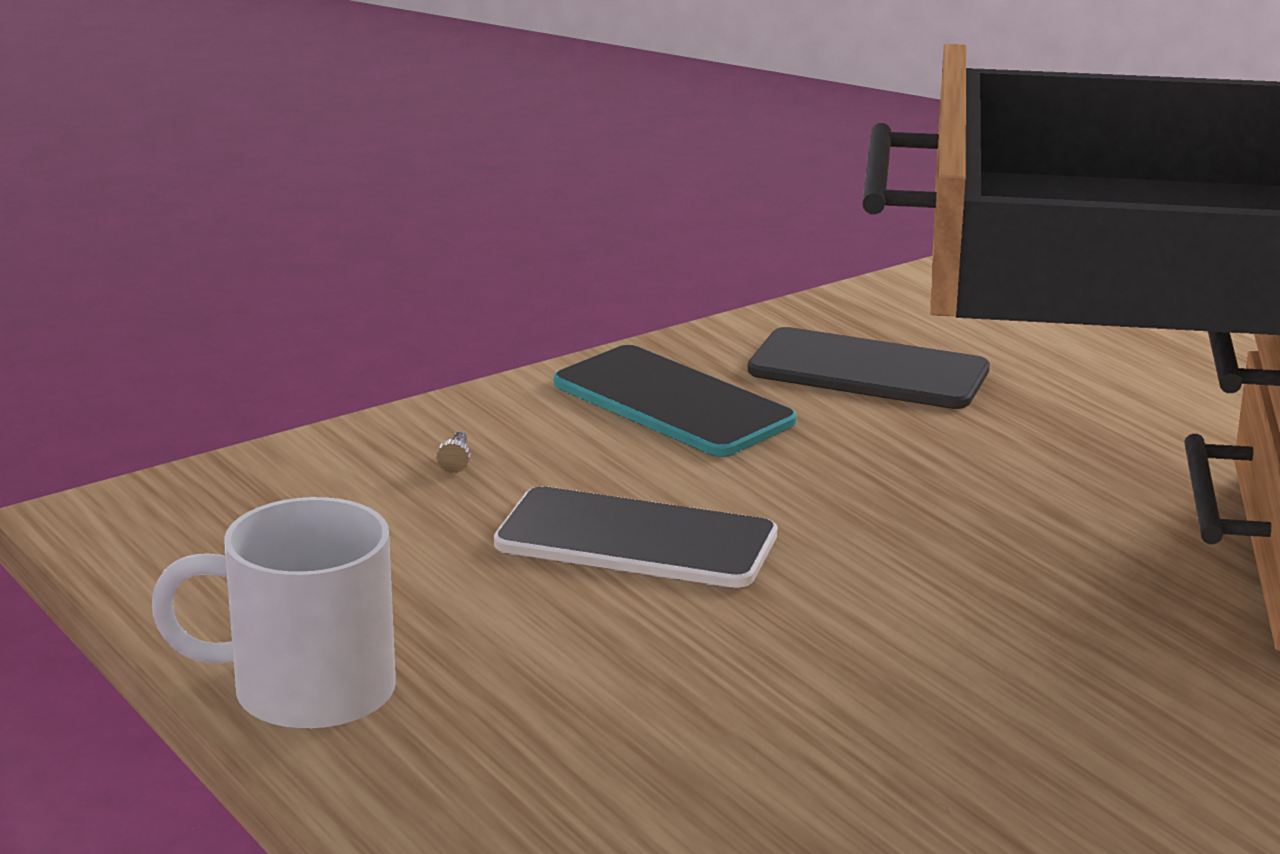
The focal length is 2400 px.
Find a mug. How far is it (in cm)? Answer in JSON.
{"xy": [298, 619], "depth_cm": 111.1}
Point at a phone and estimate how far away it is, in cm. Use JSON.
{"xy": [675, 400], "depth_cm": 144.8}
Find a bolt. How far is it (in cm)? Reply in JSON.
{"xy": [454, 453], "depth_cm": 137.2}
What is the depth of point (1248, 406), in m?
1.324
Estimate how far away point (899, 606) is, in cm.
124.3
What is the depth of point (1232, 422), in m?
1.445
